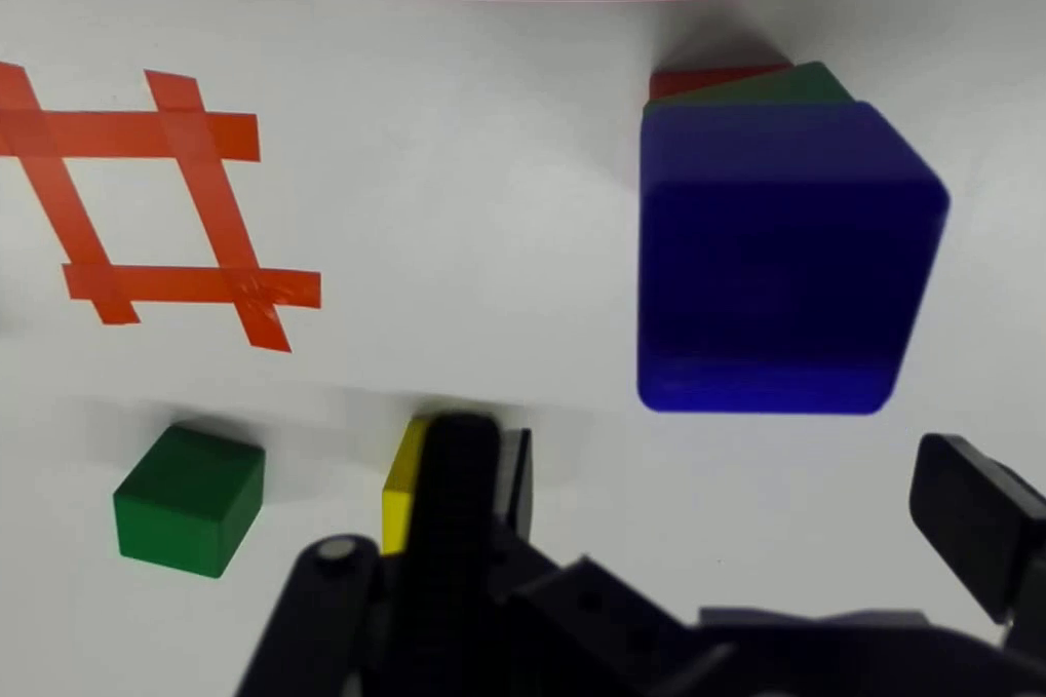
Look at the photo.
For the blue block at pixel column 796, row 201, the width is 4.9 cm.
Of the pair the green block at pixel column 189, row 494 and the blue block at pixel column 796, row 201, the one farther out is the green block.
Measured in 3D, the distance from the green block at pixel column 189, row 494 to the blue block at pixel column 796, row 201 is 32.8 cm.
